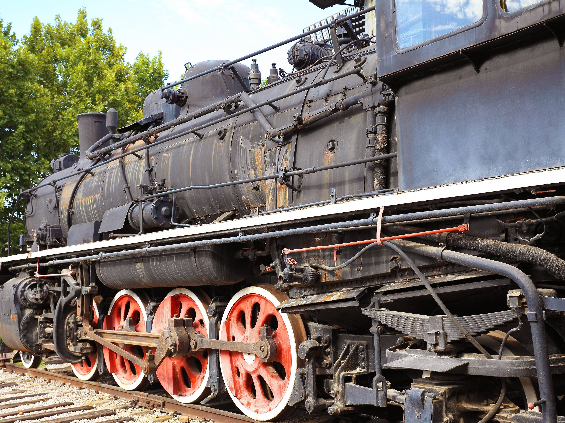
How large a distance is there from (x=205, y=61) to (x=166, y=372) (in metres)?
4.24

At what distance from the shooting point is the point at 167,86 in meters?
7.42

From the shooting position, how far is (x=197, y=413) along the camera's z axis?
19.5 feet

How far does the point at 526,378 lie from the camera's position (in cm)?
328

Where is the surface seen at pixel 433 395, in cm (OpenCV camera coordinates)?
(86, 105, 322)

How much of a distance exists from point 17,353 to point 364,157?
8604 millimetres

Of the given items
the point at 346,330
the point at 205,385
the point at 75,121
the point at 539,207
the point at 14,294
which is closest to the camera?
the point at 539,207

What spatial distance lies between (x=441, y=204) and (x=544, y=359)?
3.41ft

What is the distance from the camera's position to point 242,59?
587cm

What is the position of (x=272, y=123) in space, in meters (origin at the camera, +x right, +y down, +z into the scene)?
(-0.10, -0.85, 5.42)

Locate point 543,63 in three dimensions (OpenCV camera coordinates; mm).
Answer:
(1327, -753, 2861)

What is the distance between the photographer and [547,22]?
2.75 metres

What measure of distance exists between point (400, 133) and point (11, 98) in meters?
18.5

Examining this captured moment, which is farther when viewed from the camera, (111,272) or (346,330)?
(111,272)

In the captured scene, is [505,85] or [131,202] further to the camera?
[131,202]

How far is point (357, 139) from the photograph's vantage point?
4292 millimetres

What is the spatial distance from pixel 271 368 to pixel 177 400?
176cm

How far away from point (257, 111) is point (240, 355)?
2409mm

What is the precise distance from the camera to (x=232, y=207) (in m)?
5.90

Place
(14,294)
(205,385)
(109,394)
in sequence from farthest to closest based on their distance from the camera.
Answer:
(14,294) > (109,394) > (205,385)

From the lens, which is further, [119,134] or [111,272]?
[119,134]

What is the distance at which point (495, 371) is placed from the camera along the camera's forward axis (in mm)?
3065

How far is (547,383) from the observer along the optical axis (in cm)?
275
